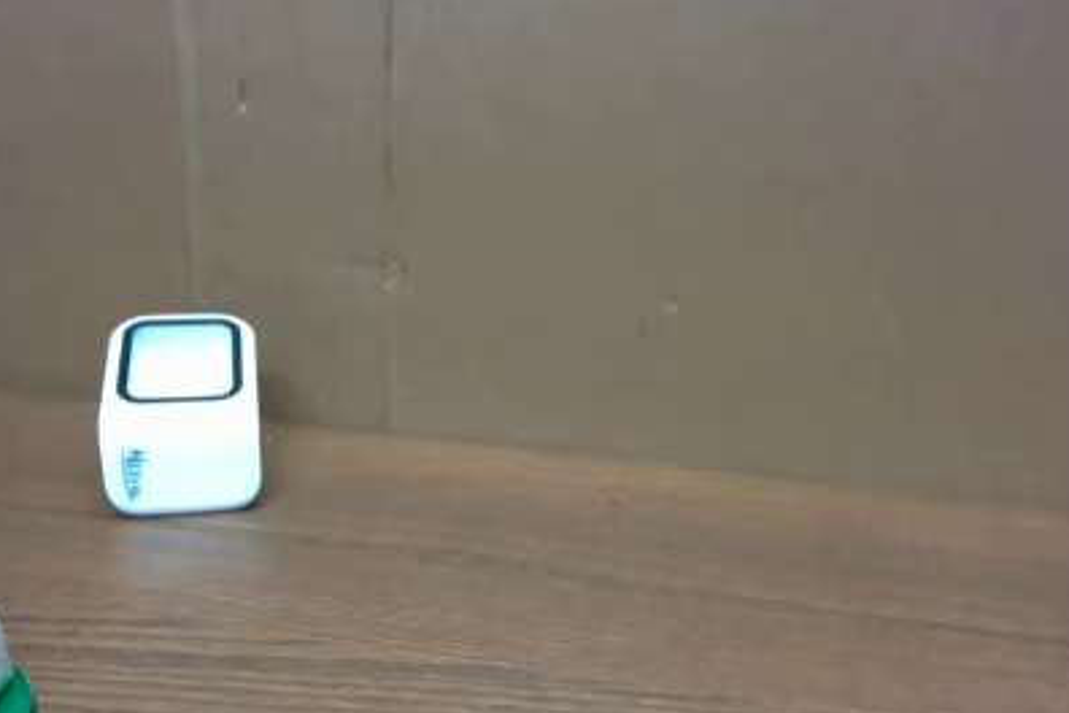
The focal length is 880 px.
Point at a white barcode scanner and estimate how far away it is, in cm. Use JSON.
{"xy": [176, 411], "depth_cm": 50.8}
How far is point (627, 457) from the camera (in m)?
0.629
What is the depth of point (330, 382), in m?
0.645
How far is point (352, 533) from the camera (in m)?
0.514
